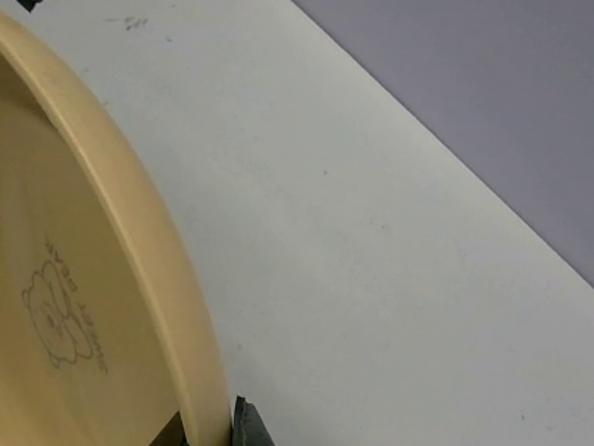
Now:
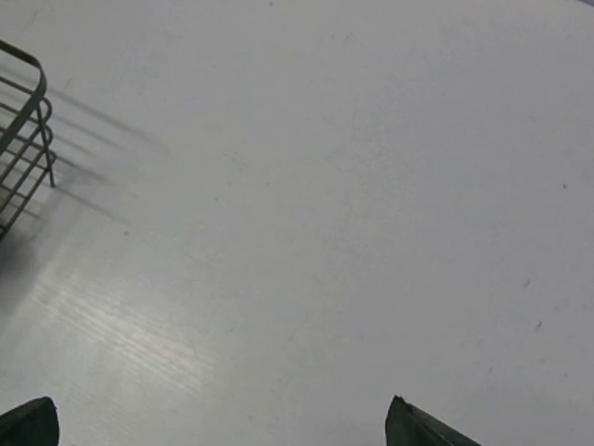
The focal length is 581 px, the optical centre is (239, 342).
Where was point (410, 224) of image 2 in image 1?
[400, 419]
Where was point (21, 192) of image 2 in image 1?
hidden
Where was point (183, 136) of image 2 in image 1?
[221, 275]
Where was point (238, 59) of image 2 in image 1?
[286, 216]
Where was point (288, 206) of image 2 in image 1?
[302, 374]
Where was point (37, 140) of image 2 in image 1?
hidden
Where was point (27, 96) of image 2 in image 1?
hidden
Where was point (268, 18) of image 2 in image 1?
[319, 185]
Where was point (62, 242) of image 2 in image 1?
hidden
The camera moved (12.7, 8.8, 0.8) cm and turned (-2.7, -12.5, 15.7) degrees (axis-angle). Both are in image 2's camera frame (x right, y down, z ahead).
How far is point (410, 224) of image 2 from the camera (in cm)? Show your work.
Match in image 1: (400, 419)
Lens distortion: small
Without the rotation = (400, 419) rotated by (2.7, 12.5, -15.7) degrees = (558, 329)
Disparity in x = 558 − 410 = 148 px
Pixels from centre = 558 − 239 = 319 px
Depth = (focal length × move right − pixels from centre × move ahead) / disparity = (581 × 12.7 − 319 × 0.8) / 148 = (7378.7 − 255.2) / 148 = 7123.5 / 148 = 48.1 cm
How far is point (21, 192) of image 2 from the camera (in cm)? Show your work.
Match in image 1: hidden, so can't triangulate
Depth ≈ 49.5 cm
